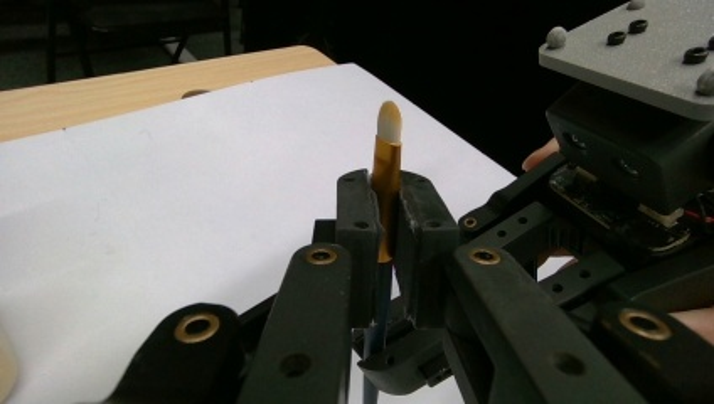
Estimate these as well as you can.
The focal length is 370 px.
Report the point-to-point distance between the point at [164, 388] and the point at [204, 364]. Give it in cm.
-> 0.6 centimeters
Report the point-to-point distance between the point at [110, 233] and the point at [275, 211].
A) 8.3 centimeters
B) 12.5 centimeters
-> B)
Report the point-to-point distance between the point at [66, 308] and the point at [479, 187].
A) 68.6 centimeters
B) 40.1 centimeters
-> B)
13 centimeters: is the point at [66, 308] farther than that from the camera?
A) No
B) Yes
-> B)
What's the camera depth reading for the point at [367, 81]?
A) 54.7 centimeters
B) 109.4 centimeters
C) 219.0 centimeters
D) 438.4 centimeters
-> A)
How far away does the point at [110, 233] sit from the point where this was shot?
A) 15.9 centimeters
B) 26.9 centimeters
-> B)
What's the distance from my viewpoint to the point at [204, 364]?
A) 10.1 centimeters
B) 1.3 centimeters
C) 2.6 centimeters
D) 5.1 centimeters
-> D)
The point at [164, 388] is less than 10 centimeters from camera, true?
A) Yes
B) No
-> A)
